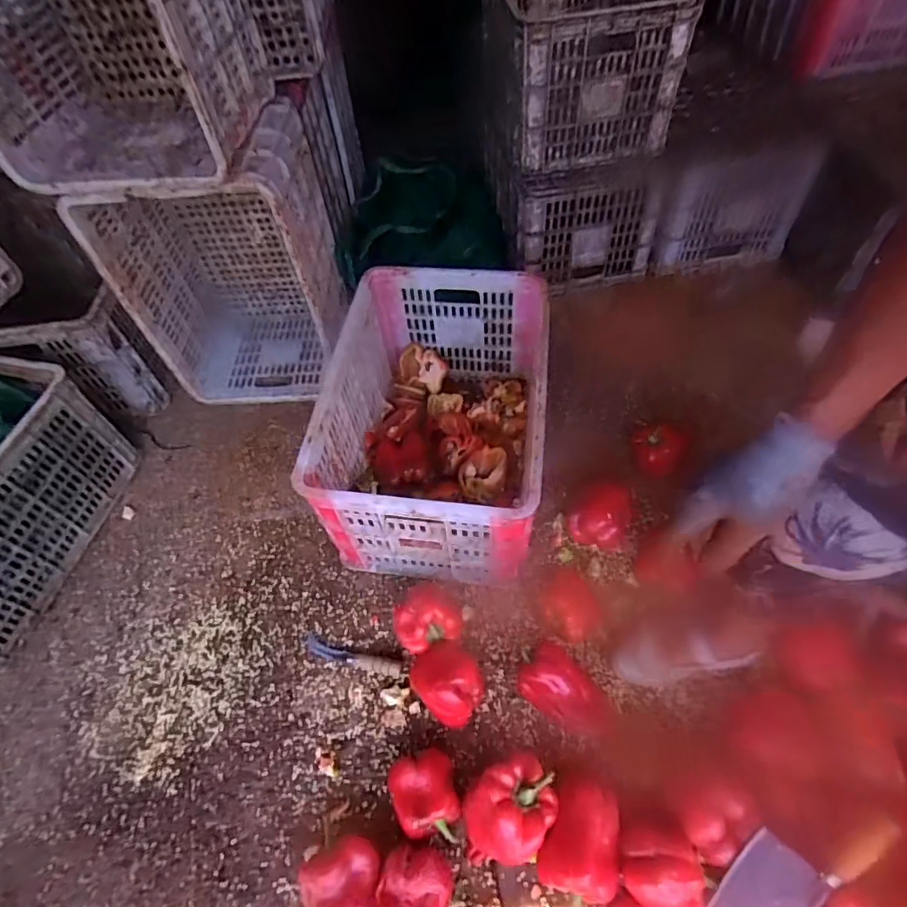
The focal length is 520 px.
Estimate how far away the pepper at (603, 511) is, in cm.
94.5
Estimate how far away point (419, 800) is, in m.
0.705
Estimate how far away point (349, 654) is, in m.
0.891
